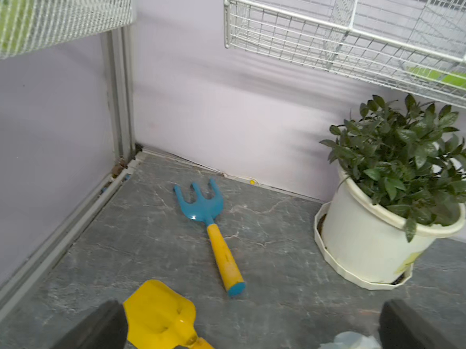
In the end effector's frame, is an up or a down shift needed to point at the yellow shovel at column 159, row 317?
Down

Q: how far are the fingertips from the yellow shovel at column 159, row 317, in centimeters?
Roughly 24.9cm

